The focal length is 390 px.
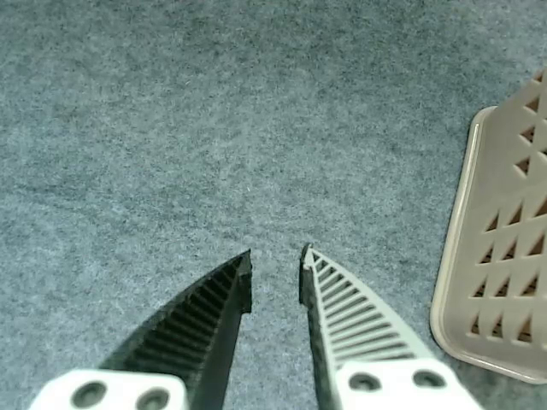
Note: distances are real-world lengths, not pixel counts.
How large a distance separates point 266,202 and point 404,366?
13.6 centimetres

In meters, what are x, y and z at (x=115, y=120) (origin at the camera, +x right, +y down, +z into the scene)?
(-0.086, -0.046, 0.211)

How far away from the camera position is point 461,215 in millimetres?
205

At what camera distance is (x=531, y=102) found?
173 millimetres

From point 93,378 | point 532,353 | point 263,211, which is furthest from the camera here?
point 263,211

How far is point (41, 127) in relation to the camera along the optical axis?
0.680ft

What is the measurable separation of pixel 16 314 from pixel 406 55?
9.93 inches

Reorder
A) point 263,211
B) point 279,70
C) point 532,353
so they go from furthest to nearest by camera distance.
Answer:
1. point 279,70
2. point 263,211
3. point 532,353

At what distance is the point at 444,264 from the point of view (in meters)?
0.200

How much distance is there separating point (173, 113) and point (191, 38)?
1.92 inches

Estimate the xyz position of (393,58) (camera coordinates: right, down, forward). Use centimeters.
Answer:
(7.2, -8.8, 23.3)

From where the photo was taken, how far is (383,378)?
0.073m

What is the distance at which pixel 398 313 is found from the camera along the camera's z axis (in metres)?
0.196

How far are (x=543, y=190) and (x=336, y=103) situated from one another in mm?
114

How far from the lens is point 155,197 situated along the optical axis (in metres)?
0.202

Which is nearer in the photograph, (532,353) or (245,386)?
(532,353)

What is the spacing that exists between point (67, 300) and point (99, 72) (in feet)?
0.407

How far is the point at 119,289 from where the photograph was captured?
0.622ft

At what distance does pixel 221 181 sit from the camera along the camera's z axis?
0.678 feet

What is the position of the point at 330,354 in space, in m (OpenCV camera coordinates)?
(0.012, 0.032, 0.082)

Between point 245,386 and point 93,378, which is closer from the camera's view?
point 93,378

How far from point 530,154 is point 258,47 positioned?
152mm

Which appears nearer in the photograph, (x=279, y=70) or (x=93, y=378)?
(x=93, y=378)
